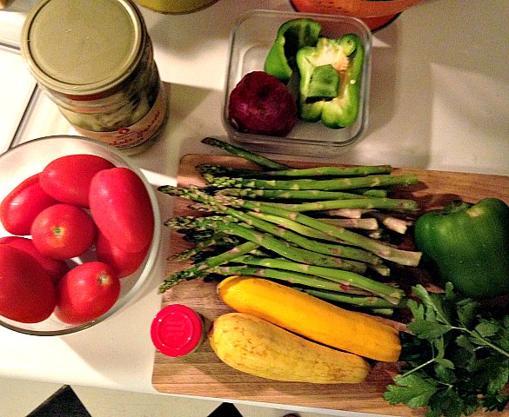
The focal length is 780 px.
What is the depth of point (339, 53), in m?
0.67
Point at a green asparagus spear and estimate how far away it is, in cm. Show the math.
Location: (318, 224)
Edge pixels: (158, 188), (419, 258)
Apparent size = √((419 - 158)² + (258 - 188)²) = 270 px
Actual size ≈ 21.8 cm
Depth = focal length · actual size / apparent size = 780 · 21.8 / 270 = 63.0 cm
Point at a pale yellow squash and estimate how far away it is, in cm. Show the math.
Location: (311, 317)
Edge pixels: (219, 284), (400, 350)
Apparent size = √((400 - 219)² + (350 - 284)²) = 193 px
Actual size ≈ 15.2 cm
Depth = focal length · actual size / apparent size = 780 · 15.2 / 193 = 61.4 cm
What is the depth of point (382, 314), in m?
0.63
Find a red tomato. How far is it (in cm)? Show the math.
Location: (122, 208)
Edge pixels: (105, 169), (139, 251)
Apparent size = √((139 - 105)² + (251 - 169)²) = 89 px
Actual size ≈ 6.7 cm
Depth = focal length · actual size / apparent size = 780 · 6.7 / 89 = 58.7 cm
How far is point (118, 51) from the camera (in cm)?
54.9
